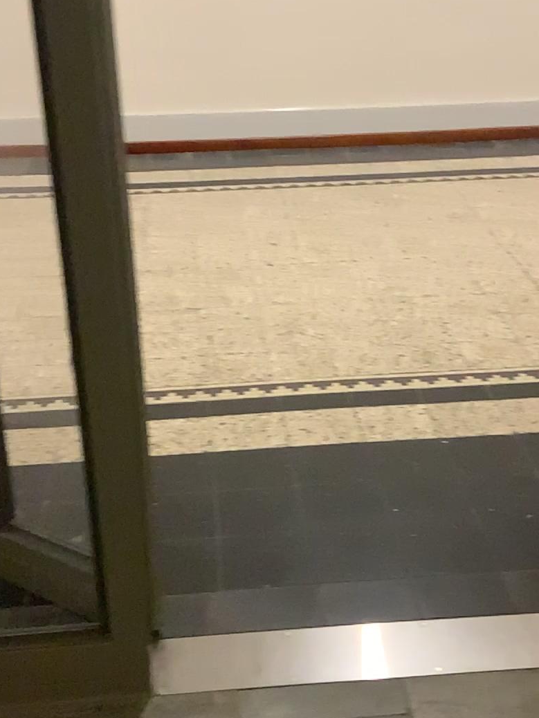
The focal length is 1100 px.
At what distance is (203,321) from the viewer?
11.9 feet

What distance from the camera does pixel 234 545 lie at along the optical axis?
2469mm

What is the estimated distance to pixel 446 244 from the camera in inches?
170

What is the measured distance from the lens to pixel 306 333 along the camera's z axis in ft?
11.7

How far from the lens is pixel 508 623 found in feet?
7.21

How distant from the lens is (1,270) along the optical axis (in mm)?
2578

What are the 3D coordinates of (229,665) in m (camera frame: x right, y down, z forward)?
(-0.08, 0.58, 2.11)

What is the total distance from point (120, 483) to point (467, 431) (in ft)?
4.21

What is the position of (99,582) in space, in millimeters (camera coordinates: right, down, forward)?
(-308, 403, 2007)

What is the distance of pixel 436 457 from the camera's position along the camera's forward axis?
2823 mm

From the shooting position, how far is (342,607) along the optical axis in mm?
2262

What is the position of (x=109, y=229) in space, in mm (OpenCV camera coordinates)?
(-255, -208, 1768)

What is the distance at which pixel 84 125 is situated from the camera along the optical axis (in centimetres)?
163
